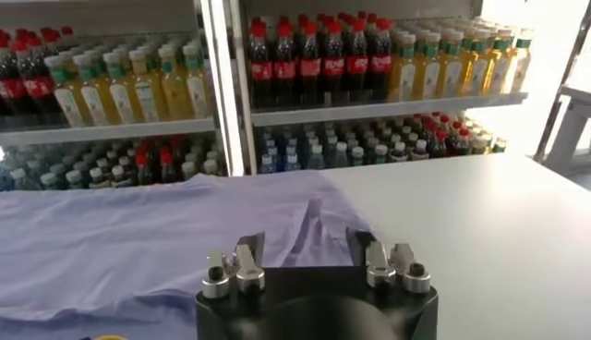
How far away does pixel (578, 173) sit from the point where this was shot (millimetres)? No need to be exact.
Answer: 1902
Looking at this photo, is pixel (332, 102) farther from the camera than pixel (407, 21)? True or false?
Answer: false
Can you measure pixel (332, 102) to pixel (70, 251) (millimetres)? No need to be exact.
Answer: 774
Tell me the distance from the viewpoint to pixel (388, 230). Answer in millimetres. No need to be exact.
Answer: 330
